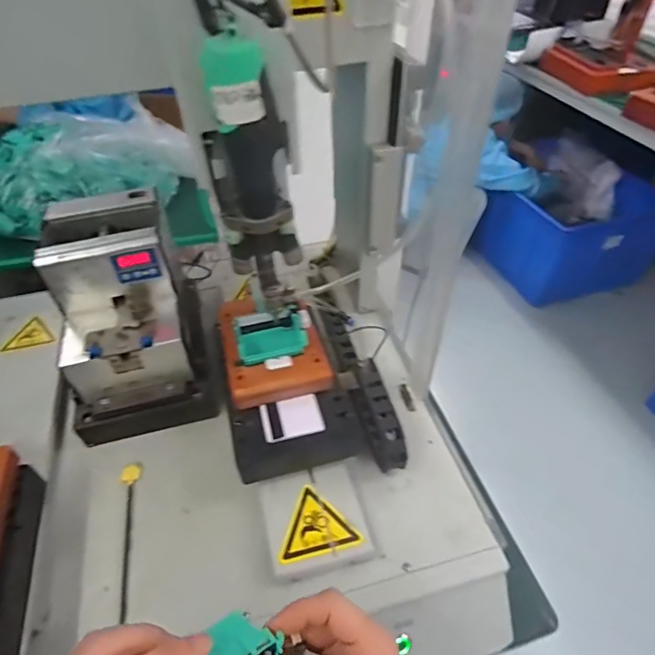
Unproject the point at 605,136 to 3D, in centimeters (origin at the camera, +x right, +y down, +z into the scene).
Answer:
(123.4, -84.4, 209.5)

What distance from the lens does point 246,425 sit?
43.5 cm

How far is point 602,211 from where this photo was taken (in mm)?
2075

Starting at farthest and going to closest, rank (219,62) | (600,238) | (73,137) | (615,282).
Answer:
(615,282) > (600,238) > (73,137) > (219,62)

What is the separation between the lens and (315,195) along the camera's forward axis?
2.380ft

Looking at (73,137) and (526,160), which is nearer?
(73,137)

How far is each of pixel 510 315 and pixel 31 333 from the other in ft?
7.277

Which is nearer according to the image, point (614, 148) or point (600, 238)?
point (600, 238)

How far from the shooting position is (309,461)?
0.445 metres

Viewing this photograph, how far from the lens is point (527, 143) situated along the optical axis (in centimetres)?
232.5

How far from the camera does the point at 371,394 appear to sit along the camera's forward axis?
48.1 cm

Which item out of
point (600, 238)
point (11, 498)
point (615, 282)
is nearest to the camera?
point (11, 498)

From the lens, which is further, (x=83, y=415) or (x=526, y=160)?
(x=526, y=160)

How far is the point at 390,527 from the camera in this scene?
0.431 metres

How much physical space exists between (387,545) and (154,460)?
26.6cm

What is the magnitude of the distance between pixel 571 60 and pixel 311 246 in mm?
1590

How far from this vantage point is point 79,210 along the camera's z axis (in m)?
0.513

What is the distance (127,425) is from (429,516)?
1.118ft

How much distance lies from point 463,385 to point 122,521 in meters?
2.447

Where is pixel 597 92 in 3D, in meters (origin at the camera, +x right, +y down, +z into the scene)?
(0.911, -0.790, 1.605)

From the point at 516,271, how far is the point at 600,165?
61.1cm

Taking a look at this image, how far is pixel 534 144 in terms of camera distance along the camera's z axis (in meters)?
2.308

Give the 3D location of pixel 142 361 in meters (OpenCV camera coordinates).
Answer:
(-0.193, 0.036, 0.474)
